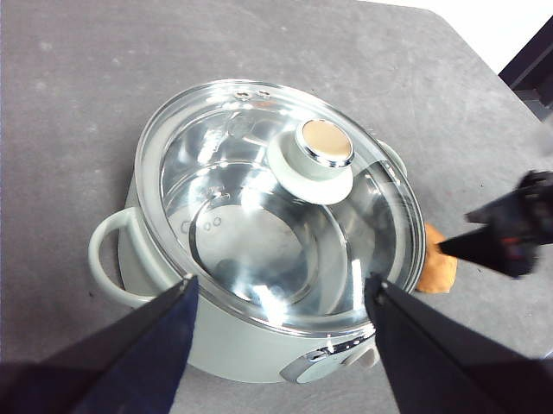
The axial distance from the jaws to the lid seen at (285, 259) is 26 cm.
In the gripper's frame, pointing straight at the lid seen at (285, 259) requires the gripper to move down.
